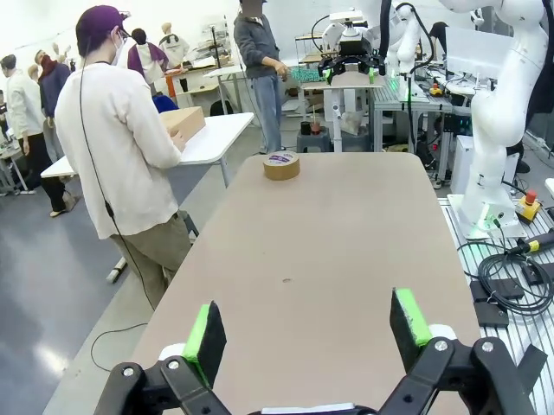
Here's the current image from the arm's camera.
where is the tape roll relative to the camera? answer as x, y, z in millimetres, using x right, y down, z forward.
(20, -134, 914)
